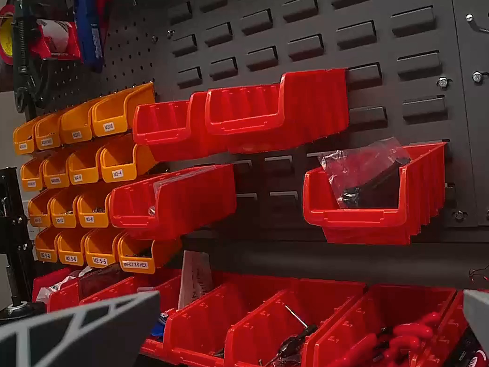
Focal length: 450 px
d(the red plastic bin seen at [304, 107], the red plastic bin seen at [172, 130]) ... 16 centimetres
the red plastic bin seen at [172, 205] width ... 8 centimetres
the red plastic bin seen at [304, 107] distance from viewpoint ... 46 centimetres
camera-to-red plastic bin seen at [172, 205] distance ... 58 centimetres
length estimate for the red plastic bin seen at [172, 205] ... 18 centimetres
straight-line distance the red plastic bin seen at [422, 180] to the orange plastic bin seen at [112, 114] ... 55 centimetres
